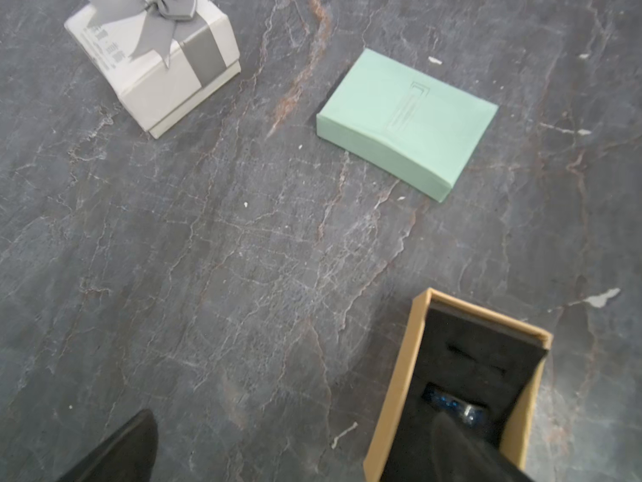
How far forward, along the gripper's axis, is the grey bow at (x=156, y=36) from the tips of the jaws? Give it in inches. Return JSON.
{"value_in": 5.3}
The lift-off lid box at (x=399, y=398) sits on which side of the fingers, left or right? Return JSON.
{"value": "right"}
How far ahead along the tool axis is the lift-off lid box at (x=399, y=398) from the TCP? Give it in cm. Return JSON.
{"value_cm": 1.5}
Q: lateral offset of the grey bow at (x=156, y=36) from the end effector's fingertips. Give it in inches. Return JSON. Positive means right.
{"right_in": -3.1}
